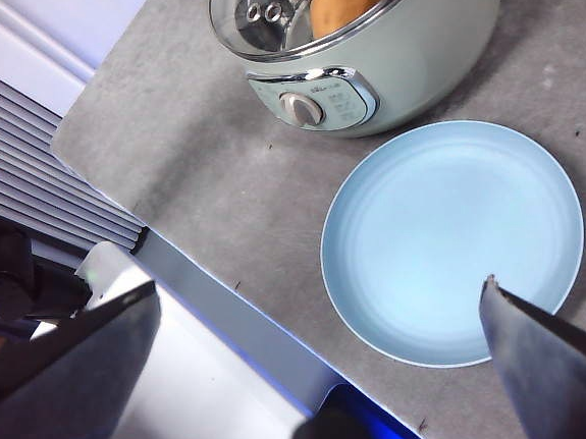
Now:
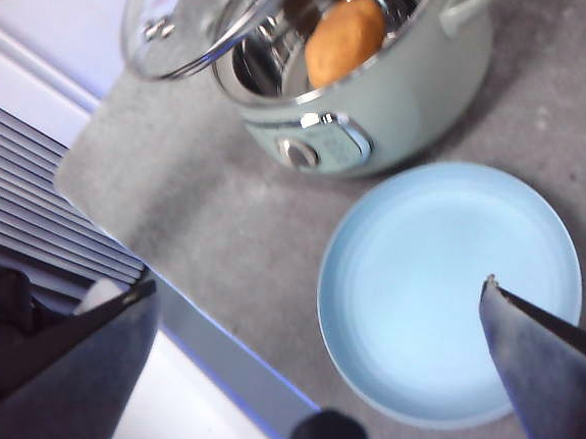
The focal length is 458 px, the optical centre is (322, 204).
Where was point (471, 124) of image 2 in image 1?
[476, 83]
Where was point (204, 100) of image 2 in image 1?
[205, 63]
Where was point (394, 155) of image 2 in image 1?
[400, 113]
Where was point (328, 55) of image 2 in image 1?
[335, 10]
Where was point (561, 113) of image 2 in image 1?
[567, 71]
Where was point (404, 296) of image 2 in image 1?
[406, 251]
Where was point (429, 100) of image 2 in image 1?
[437, 54]
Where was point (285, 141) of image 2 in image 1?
[290, 96]
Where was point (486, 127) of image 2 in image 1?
[492, 86]
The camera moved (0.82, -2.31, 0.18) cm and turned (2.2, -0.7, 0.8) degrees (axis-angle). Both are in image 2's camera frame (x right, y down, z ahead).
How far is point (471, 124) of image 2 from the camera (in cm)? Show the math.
Same point in image 1: (476, 83)
Lens distortion: small
Without the rotation = (476, 83) rotated by (-2.2, 0.7, -0.8) degrees = (479, 99)
Parallax in y = 99 - 124 = -25 px
Pixels from centre = 99 - 204 = -105 px
Depth = (focal length × move down - pixels from centre × move ahead) / parallax = (458 × (-2.31) - (-105) × 0.18) / (-25) = (-1057.98 - (-18.9)) / (-25) = -1039.08 / (-25) = 41.6 cm
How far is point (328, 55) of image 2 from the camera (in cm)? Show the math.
Same point in image 1: (335, 10)
Lens distortion: small
Without the rotation = (335, 10) rotated by (-2.2, 0.7, -0.8) degrees = (338, 30)
Parallax in y = 30 - 55 = -25 px
Pixels from centre = 30 - 204 = -174 px
Depth = (focal length × move down - pixels from centre × move ahead) / parallax = (458 × (-2.31) - (-174) × 0.18) / (-25) = (-1057.98 - (-31.32)) / (-25) = -1026.66 / (-25) = 41.1 cm
